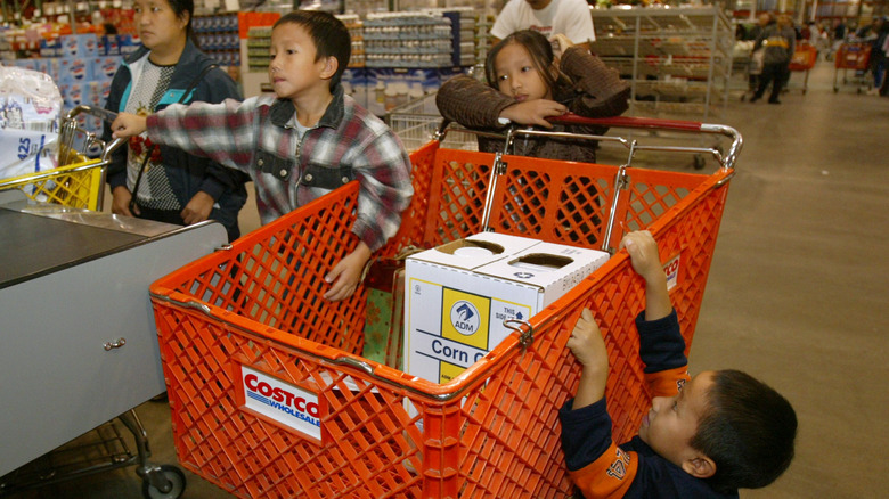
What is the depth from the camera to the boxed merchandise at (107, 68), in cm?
760.2
